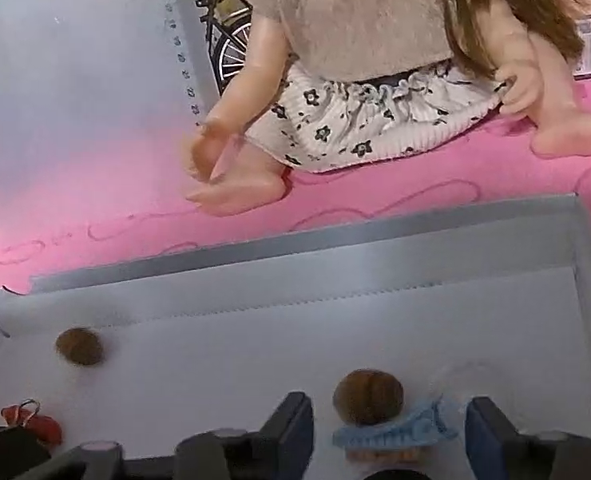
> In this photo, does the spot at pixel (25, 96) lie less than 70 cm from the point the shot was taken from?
Yep
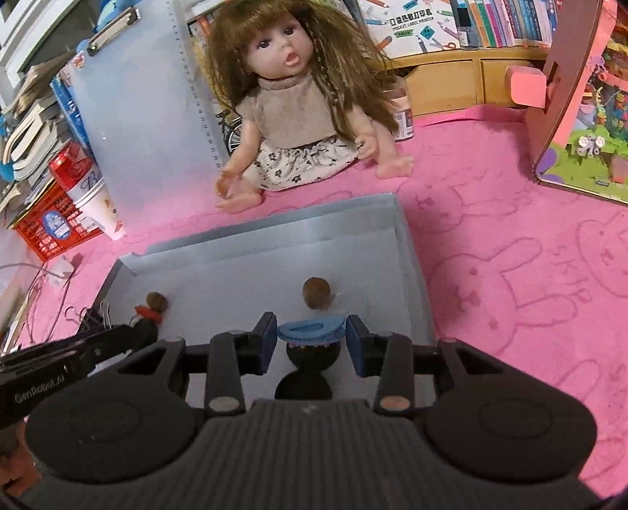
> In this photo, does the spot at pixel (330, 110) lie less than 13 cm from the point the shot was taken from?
Nope
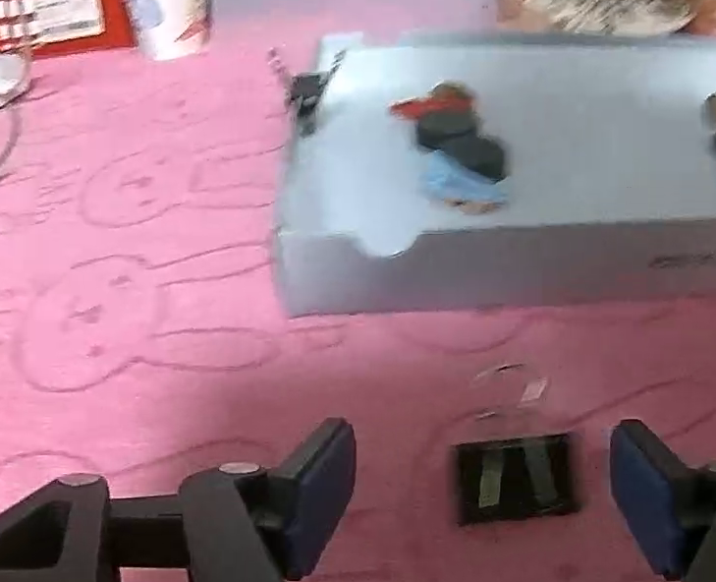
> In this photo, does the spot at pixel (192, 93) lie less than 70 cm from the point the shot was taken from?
Yep
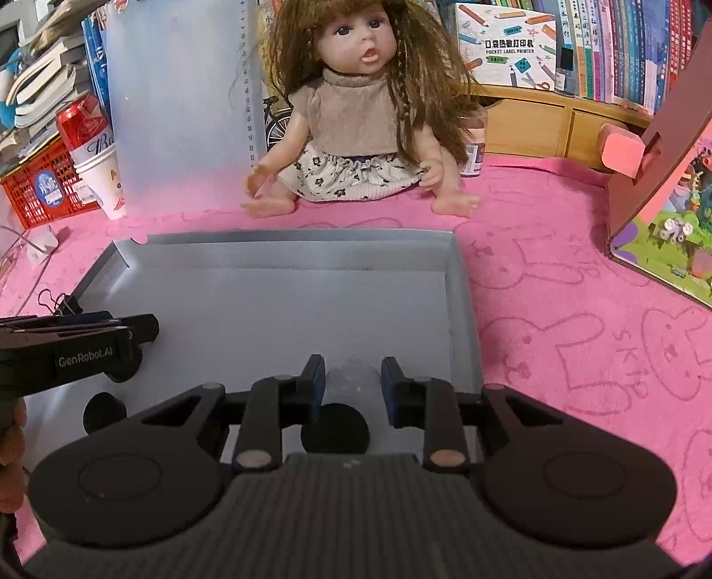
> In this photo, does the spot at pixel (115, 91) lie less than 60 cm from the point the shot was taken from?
Yep
